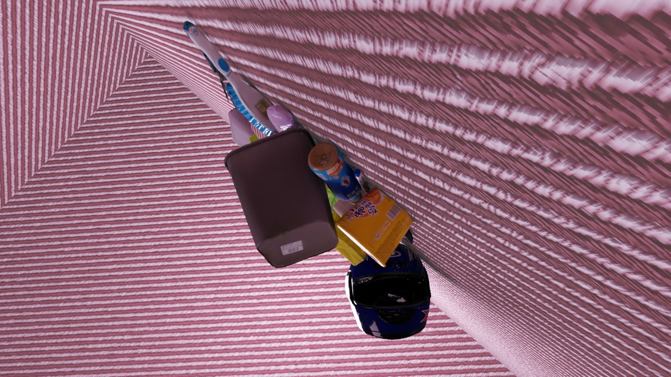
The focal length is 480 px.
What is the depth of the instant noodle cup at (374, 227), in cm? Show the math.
Edges: (335, 221), (386, 265)
Actual size parallel to the image plane: about 13.6 cm
Apparent size = sqrt((386 - 335)^2 + (265 - 221)^2) = 67 px
Distance = focal length * actual size / apparent size = 480 * 13.6 / 67 = 97.4 cm
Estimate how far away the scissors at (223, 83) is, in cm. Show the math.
Edges: (205, 53), (234, 108)
Actual size parallel to the image plane: about 14.5 cm
Apparent size = sqrt((234 - 205)^2 + (108 - 53)^2) = 62 px
Distance = focal length * actual size / apparent size = 480 * 14.5 / 62 = 112.3 cm
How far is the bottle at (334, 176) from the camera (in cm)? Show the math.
Edges: (314, 146), (360, 198)
Actual size parallel to the image plane: about 14.2 cm
Apparent size = sqrt((360 - 314)^2 + (198 - 146)^2) = 69 px
Distance = focal length * actual size / apparent size = 480 * 14.2 / 69 = 98.8 cm
